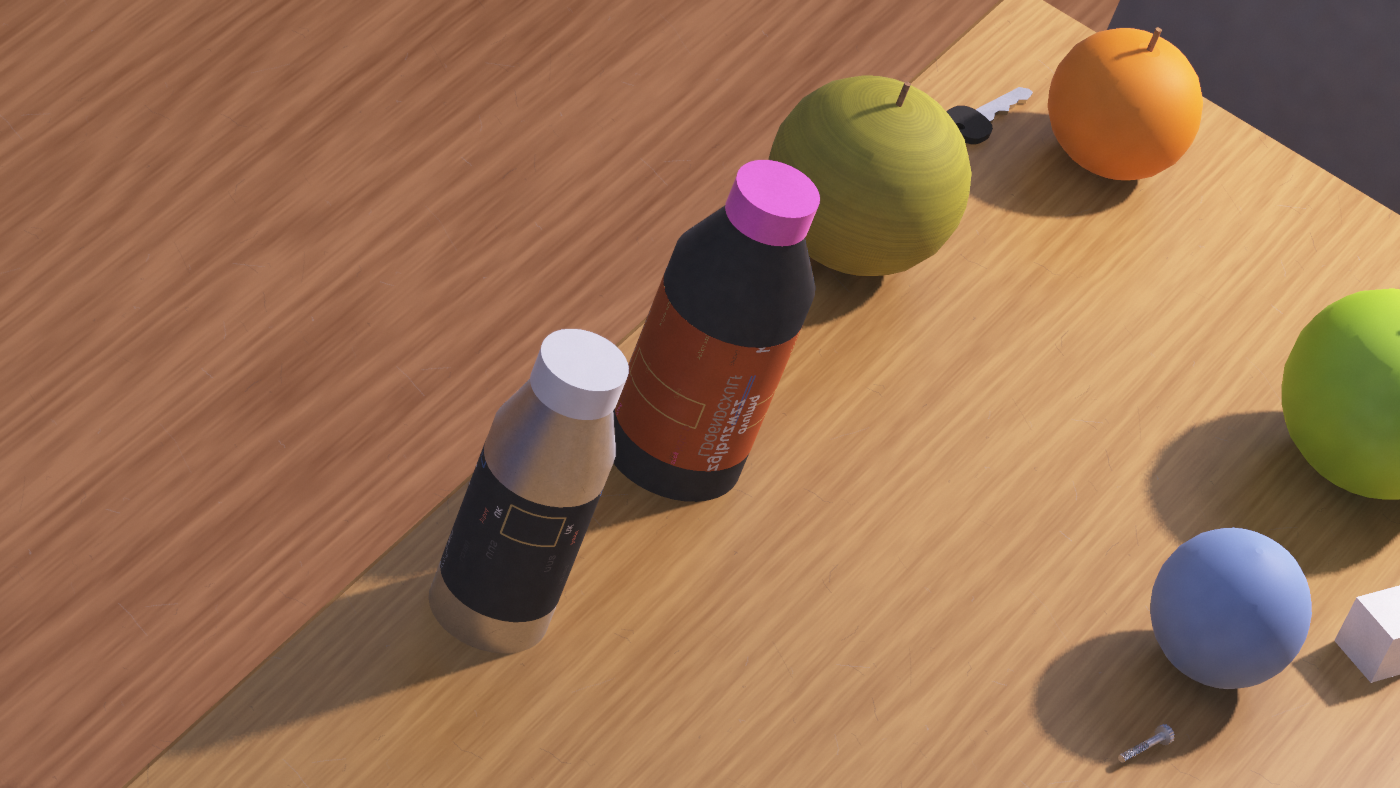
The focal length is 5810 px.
In this image, the depth of the bolt at (1160, 737) is roughly 2.02 meters.
Measured from the camera, the key at (984, 115) is 2.27 meters away.
In camera coordinates, the ball at (1230, 608) has a depth of 2.02 meters.
From the viewpoint of this photo, the bottle at (718, 338) is 2.00 meters away.
